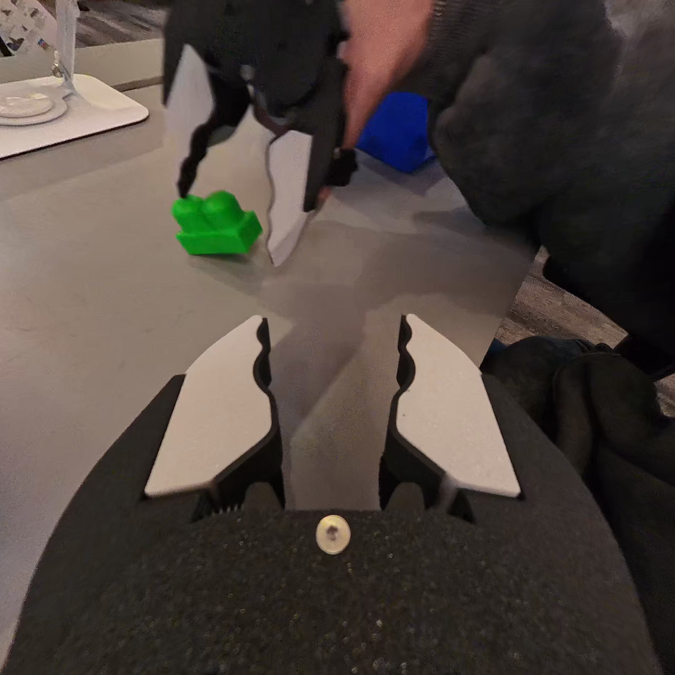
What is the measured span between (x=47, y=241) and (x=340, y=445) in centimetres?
29.1

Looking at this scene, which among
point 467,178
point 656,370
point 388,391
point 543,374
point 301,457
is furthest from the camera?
point 656,370

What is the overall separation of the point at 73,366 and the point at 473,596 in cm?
23.8

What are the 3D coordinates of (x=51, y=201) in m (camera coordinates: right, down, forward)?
(-0.266, -0.126, 0.263)

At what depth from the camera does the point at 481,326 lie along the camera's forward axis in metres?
0.244

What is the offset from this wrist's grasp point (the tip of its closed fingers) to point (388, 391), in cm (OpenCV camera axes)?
(3.7, 4.8, 5.8)

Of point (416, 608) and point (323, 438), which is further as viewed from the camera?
point (323, 438)

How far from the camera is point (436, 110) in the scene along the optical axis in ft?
0.760

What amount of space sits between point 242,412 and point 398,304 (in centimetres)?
19.4

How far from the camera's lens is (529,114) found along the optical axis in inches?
7.85

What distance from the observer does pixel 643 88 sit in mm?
190

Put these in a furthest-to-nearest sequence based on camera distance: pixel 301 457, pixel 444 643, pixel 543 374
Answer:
1. pixel 543 374
2. pixel 301 457
3. pixel 444 643

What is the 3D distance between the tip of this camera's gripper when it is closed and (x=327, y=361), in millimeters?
71

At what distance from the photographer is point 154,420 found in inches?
2.92

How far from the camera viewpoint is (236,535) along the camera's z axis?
49 millimetres

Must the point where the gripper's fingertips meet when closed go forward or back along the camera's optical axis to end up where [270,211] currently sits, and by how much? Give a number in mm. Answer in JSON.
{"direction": "forward", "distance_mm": 43}

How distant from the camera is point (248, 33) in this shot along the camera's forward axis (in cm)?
13.7

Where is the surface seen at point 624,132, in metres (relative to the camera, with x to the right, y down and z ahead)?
(0.207, -0.148, 0.204)

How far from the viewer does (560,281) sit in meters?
0.339

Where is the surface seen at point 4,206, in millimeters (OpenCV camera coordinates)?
(-296, -116, 251)

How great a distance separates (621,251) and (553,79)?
0.158m

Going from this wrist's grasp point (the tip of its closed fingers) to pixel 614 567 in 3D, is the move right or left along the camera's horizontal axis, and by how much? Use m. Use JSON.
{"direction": "right", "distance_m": 0.048}

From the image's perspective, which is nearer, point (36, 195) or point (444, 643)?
point (444, 643)

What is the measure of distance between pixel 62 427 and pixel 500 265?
0.374 metres

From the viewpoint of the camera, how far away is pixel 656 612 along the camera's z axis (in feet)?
0.490

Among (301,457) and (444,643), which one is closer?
(444,643)

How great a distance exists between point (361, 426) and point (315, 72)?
194 mm
